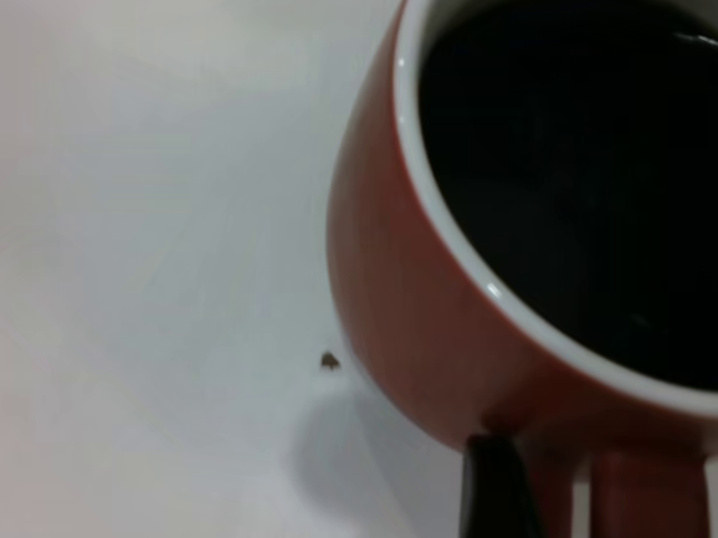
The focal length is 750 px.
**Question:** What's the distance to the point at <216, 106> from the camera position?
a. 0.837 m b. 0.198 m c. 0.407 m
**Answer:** b.

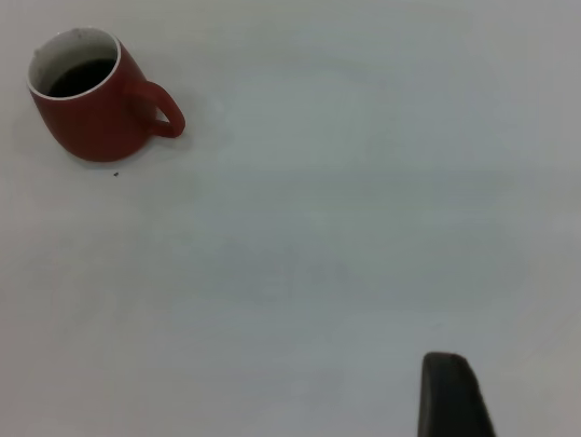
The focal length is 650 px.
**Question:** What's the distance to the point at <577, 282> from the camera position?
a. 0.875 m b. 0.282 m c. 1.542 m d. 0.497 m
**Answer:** d.

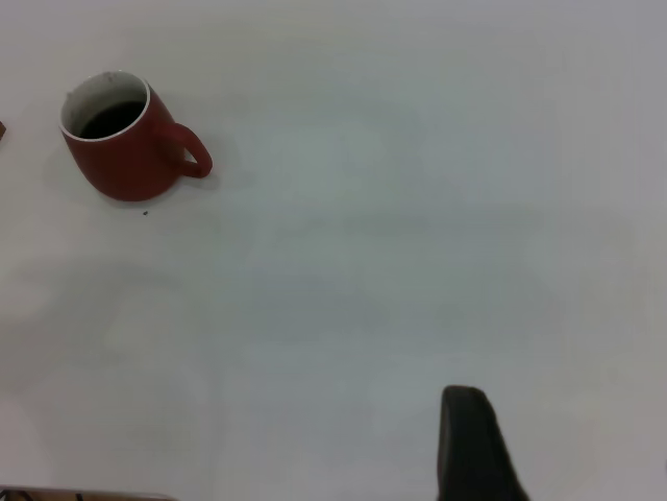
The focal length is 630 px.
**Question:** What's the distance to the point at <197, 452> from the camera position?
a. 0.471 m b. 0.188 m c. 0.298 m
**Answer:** a.

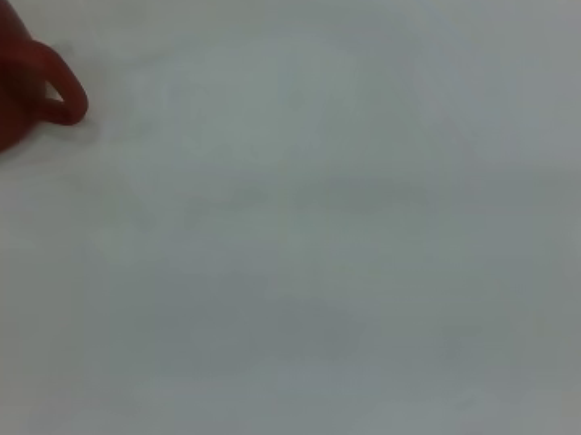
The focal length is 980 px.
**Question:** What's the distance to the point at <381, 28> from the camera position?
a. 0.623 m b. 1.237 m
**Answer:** a.

